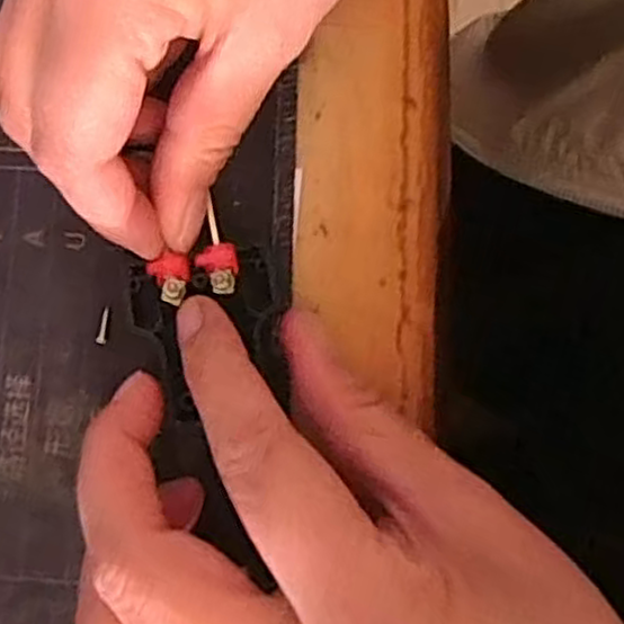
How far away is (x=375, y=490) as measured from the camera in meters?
0.204

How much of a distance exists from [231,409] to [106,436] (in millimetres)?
30

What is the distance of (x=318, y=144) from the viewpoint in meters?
0.231

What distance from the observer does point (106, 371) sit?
0.708 ft

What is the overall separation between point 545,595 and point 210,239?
4.23 inches

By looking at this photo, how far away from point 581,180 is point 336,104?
13.8 cm

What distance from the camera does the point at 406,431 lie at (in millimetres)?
206

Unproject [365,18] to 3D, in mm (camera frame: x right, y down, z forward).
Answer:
(16, -86, 233)

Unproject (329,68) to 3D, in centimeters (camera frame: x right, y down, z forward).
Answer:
(0.5, -7.1, 23.0)

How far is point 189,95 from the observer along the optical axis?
7.33 inches

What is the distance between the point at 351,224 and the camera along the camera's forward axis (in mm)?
233

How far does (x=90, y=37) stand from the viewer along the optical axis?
14.9 cm

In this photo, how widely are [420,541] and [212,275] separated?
7.7 centimetres

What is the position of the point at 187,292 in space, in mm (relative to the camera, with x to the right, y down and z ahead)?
(-32, -5, 208)

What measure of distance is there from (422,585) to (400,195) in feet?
0.358

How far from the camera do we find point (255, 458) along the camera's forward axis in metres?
0.174

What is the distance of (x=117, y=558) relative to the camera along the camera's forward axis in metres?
0.168
